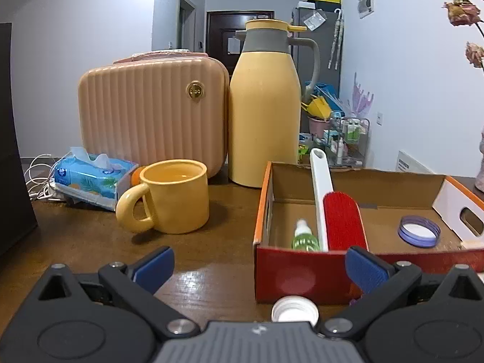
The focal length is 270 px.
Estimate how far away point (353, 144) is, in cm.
203.8
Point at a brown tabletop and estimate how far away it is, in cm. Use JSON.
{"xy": [93, 240], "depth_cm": 31.7}
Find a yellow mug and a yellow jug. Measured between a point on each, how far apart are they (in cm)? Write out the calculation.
Yellow mug: pixel (174, 195), depth ≈ 33.0 cm
Yellow jug: pixel (263, 114), depth ≈ 46.1 cm
Difference in the image plane ≈ 17.7 cm
Depth difference = 46.1 - 33.0 = 13.1 cm
Distance = √(difference in the image plane² + depth difference²) = √(17.7² + 13.1²) = 22.0 cm
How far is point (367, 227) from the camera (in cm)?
38.1
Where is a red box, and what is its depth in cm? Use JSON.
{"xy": [298, 276], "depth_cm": 22.6}
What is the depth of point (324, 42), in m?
2.689
